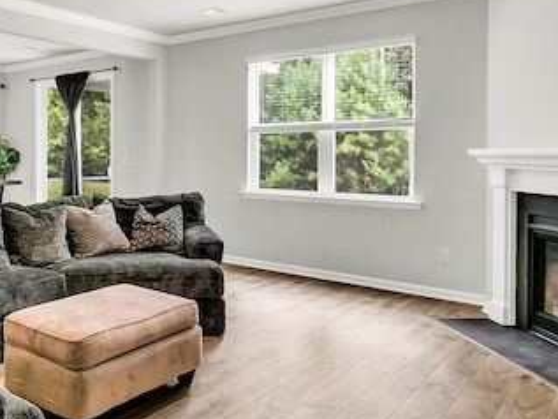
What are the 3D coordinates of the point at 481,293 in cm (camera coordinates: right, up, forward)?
(157, -66, 501)

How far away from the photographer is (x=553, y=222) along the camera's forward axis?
164 inches

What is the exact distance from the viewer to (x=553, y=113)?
401cm

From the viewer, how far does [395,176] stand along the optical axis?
5.31 meters

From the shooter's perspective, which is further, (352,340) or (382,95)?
(382,95)

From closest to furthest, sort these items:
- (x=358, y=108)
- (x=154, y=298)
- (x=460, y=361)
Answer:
1. (x=154, y=298)
2. (x=460, y=361)
3. (x=358, y=108)

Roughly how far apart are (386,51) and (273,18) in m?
1.16

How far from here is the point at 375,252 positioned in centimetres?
541

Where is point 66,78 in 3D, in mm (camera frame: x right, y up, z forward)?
(-2819, 1745, 7119)

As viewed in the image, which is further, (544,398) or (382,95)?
(382,95)

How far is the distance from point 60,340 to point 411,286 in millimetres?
3549

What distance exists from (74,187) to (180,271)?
13.2ft

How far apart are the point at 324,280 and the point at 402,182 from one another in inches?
46.2

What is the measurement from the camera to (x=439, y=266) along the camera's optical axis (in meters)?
5.15

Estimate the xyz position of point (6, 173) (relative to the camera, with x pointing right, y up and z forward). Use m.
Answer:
(-4.02, 0.53, 7.81)

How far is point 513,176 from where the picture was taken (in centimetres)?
434

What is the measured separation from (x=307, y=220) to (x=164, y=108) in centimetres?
213

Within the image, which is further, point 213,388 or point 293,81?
point 293,81

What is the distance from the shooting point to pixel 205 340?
377 centimetres

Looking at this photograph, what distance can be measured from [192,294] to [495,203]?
7.50 feet

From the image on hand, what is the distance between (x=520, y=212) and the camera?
4.39 meters

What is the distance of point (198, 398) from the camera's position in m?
2.89

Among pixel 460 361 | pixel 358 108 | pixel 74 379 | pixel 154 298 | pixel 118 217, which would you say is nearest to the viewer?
pixel 74 379
